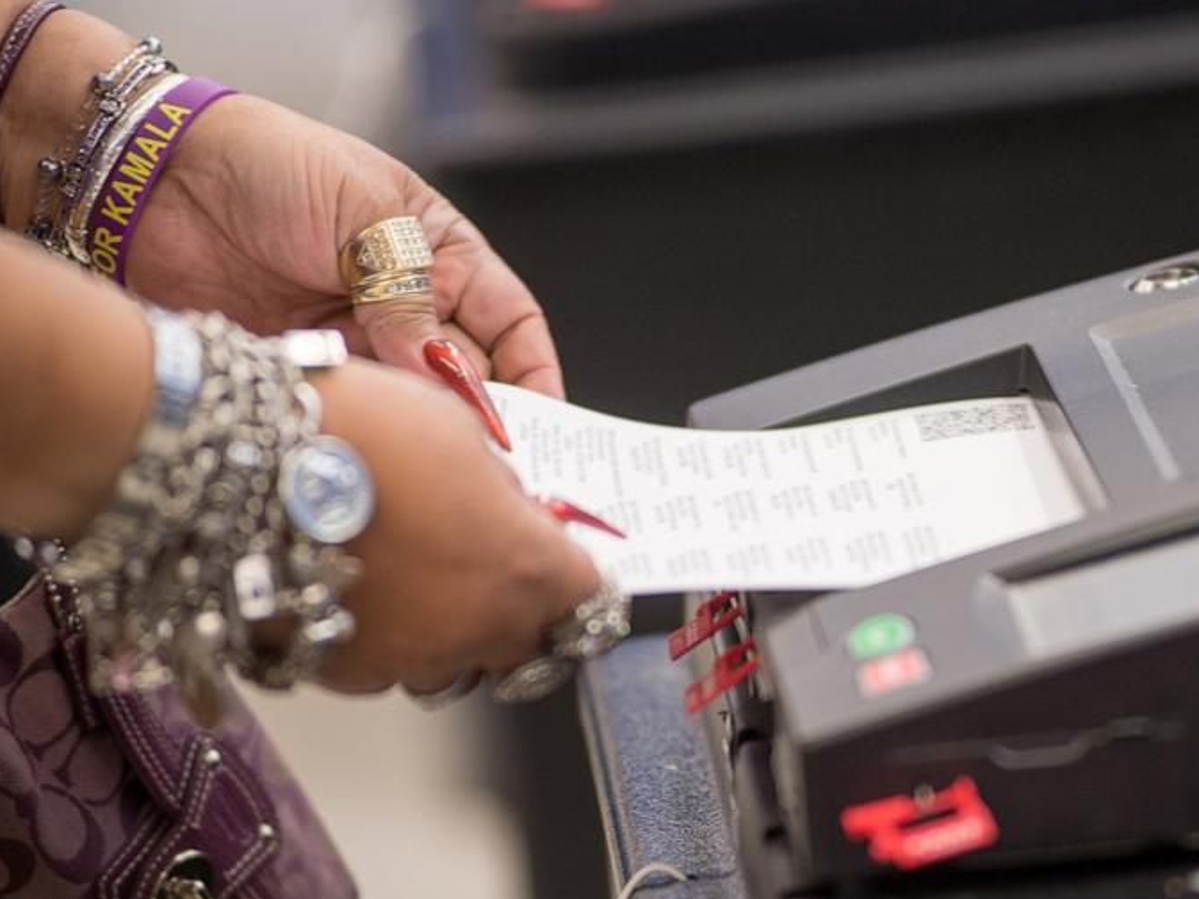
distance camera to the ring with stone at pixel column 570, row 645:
76.9 cm
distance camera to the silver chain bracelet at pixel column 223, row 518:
71.7 cm
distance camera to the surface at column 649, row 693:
93.1 cm
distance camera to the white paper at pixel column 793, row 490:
79.8 cm
